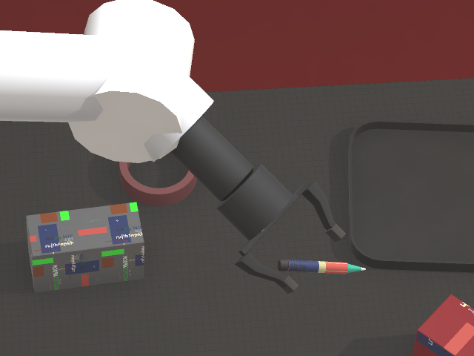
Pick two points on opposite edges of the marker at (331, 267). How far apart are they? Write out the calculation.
Real span ≈ 9.0 cm
Opposite edges: (277, 265), (365, 269)
Apparent span = sqrt((365 - 277)^2 + (269 - 265)^2) = 88 px
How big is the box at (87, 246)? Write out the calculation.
Real span ≈ 13.2 cm
Opposite edges: (29, 254), (143, 239)
Apparent span = sqrt((143 - 29)^2 + (254 - 239)^2) = 115 px
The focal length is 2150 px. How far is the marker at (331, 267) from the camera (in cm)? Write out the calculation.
Distance = focal length * real span / apparent span = 2150 * 9.0 / 88 = 219.9 cm
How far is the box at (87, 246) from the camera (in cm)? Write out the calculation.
Distance = focal length * real span / apparent span = 2150 * 13.2 / 115 = 246.8 cm
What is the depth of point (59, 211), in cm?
248.0
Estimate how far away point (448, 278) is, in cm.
253.1
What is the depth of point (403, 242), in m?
2.56
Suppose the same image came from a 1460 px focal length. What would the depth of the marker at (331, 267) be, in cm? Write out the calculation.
Distance = focal length * real span / apparent span = 1460 * 9.0 / 88 = 149.3 cm
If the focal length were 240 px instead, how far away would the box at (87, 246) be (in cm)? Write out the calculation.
Distance = focal length * real span / apparent span = 240 * 13.2 / 115 = 27.5 cm
